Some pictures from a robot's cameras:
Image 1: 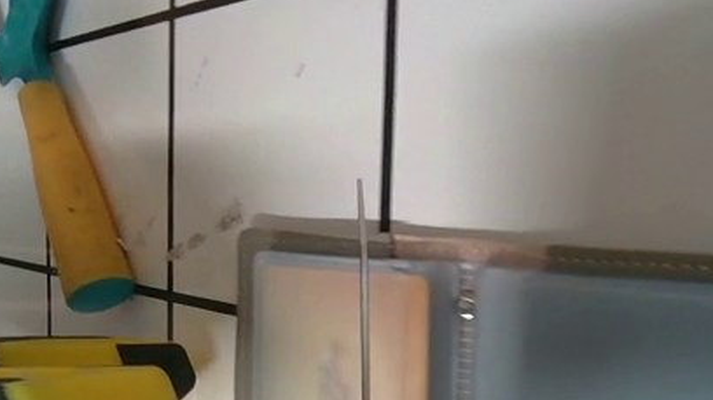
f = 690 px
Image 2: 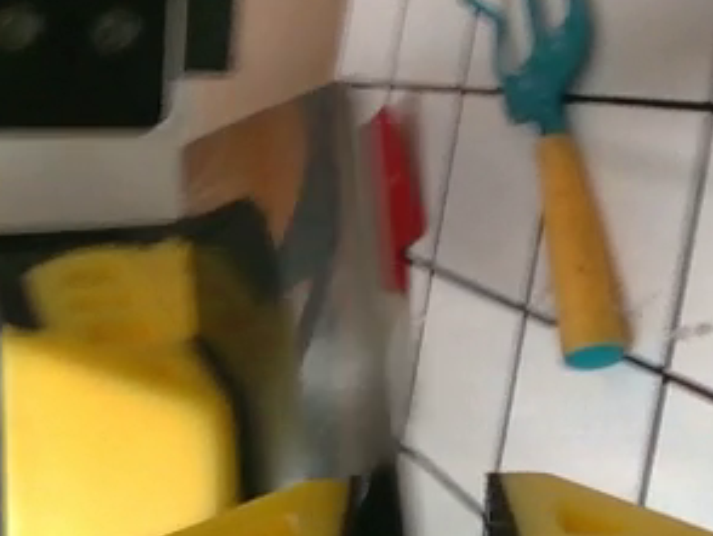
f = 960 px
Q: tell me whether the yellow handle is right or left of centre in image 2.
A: right
